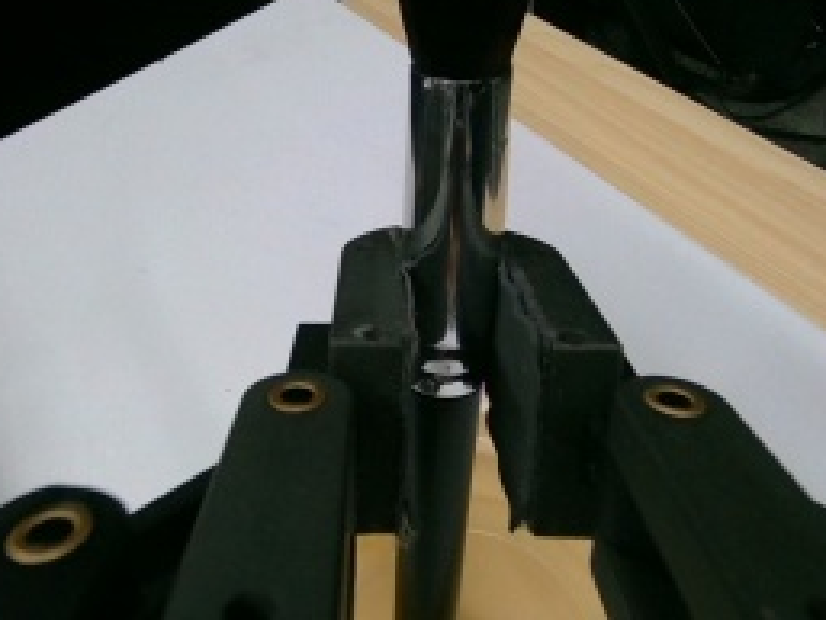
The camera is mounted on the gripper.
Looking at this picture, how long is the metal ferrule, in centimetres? 3.4
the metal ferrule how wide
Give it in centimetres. 1.2
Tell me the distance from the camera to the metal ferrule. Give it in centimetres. 8.1
